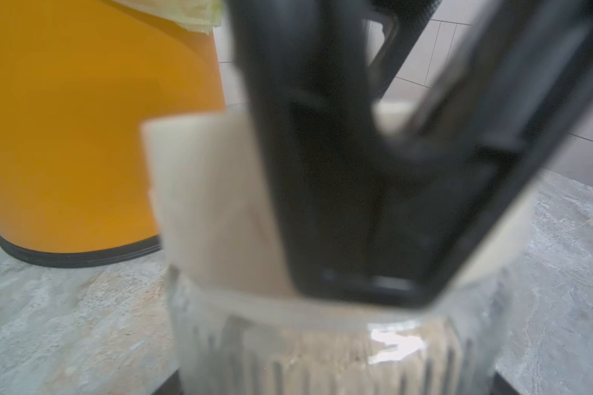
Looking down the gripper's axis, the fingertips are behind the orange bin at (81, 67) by 11.3 centimeters.
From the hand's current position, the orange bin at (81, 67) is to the left.
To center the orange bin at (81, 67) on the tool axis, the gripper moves 15.3 centimeters to the left and 8.3 centimeters up.
